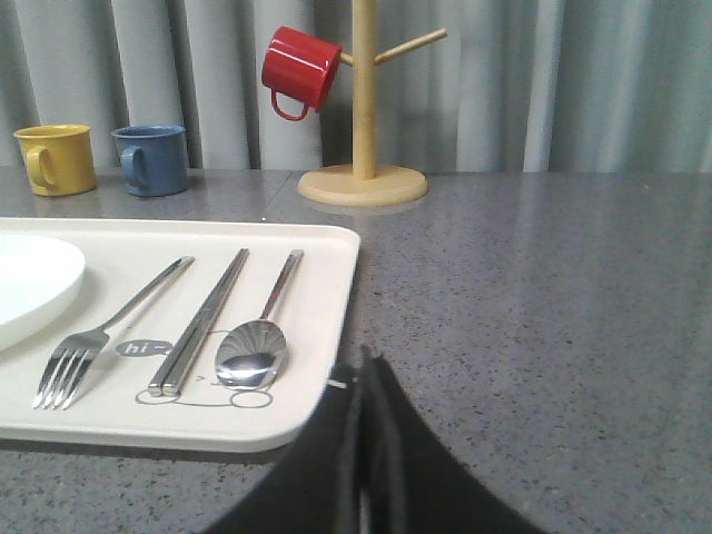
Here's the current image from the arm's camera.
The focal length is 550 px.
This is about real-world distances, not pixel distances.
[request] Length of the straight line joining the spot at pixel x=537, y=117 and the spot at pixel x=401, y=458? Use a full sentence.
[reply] The actual distance between the spot at pixel x=537, y=117 and the spot at pixel x=401, y=458 is close to 66.2 cm.
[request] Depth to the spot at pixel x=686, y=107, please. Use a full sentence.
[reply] The z-distance from the camera to the spot at pixel x=686, y=107 is 66.2 cm.
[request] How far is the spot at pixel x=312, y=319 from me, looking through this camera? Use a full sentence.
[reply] The spot at pixel x=312, y=319 lies at roughly 33.9 cm from the camera.
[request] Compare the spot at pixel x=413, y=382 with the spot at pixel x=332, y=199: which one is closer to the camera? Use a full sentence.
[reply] Between the spot at pixel x=413, y=382 and the spot at pixel x=332, y=199, the one more in the foreground is the spot at pixel x=413, y=382.
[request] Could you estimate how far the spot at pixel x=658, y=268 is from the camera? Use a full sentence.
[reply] The depth of the spot at pixel x=658, y=268 is 41.1 cm.
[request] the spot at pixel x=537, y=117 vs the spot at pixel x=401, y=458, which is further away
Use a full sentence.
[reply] Between the spot at pixel x=537, y=117 and the spot at pixel x=401, y=458, the greater distance from the camera belongs to the spot at pixel x=537, y=117.
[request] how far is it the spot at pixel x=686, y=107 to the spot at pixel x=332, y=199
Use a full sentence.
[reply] Going straight from the spot at pixel x=686, y=107 to the spot at pixel x=332, y=199 covers 44.8 cm.
